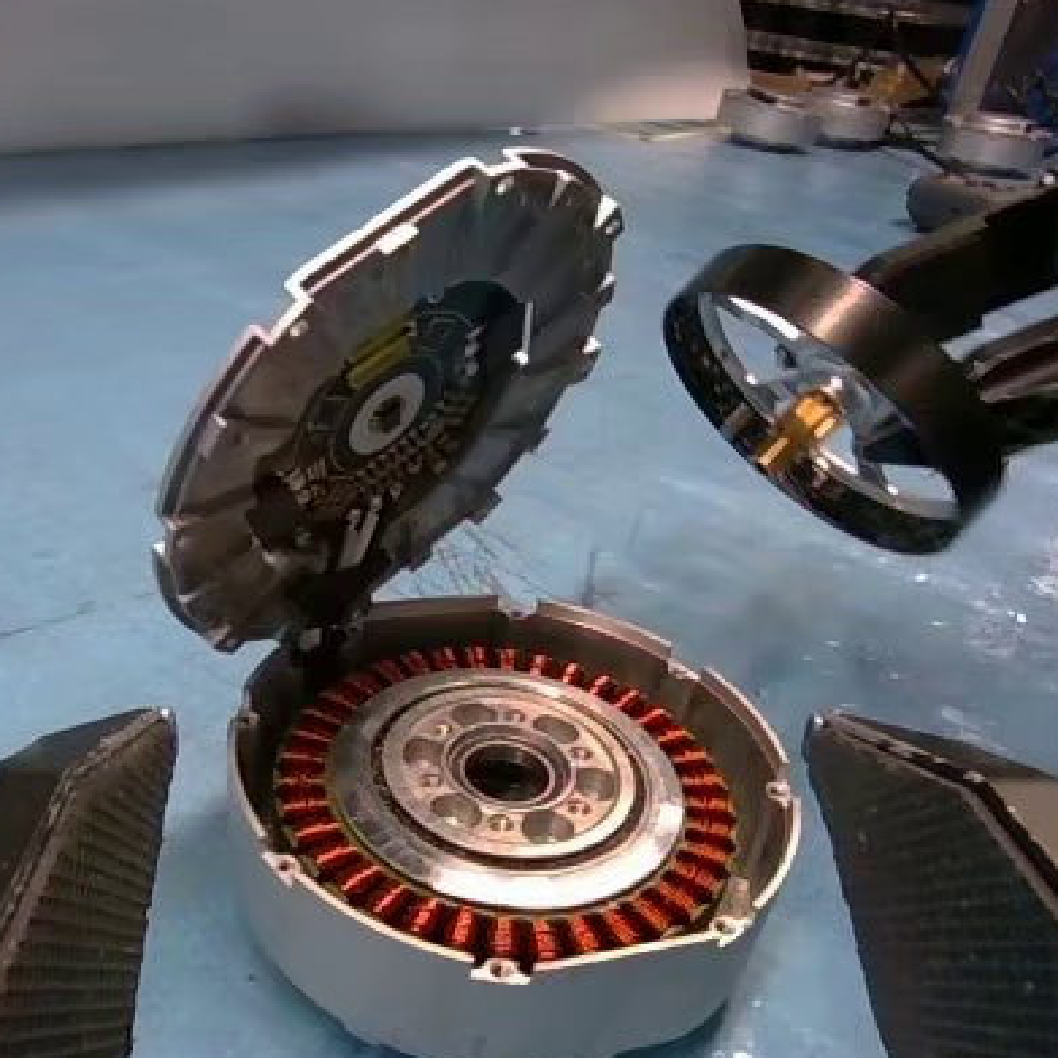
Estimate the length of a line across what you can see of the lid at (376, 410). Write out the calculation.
Physical span ≈ 8.9 cm
Edge pixels: (194, 627), (581, 167)
Apparent span = √((581 − 194)² + (627 − 167)²) = 601 px
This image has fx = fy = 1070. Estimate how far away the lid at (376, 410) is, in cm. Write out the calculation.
Distance from the camera = focal length × physical span / apparent span = 1070 × 8.9 / 601 = 15.8 cm
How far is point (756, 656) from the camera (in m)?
0.290
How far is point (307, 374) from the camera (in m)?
0.145
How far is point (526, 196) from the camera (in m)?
0.146
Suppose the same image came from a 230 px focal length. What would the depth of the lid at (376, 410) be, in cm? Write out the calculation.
Distance from the camera = focal length × physical span / apparent span = 230 × 8.9 / 601 = 3.4 cm
